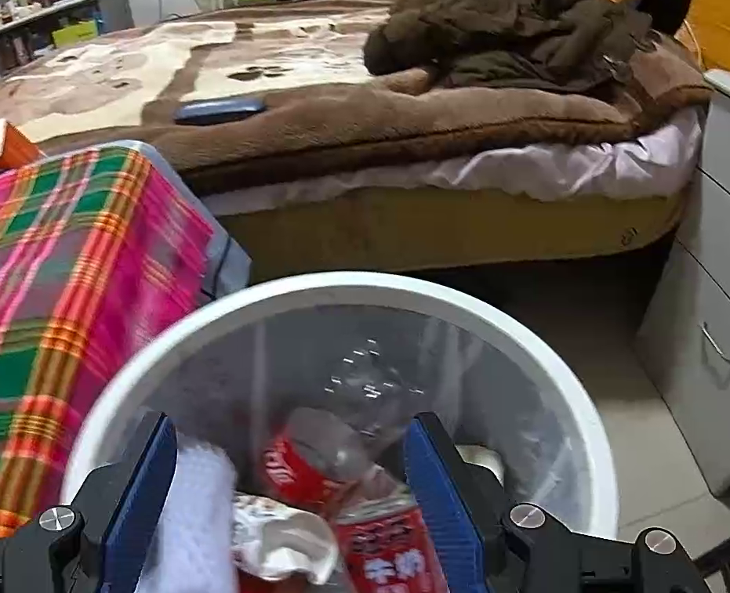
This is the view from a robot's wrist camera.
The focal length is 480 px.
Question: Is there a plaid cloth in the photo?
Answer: Yes, on the left.

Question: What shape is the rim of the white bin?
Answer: Round.

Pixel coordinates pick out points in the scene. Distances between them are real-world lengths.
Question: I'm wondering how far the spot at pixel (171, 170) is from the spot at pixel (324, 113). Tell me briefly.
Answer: approx 0.217 metres

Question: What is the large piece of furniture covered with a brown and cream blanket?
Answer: A bed.

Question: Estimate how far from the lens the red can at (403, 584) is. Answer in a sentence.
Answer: Its depth is about 0.192 metres.

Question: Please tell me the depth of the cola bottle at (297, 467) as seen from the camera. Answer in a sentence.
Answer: It's about 0.258 metres away.

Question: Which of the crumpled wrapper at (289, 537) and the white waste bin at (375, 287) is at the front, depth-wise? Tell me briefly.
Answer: Going with the crumpled wrapper.

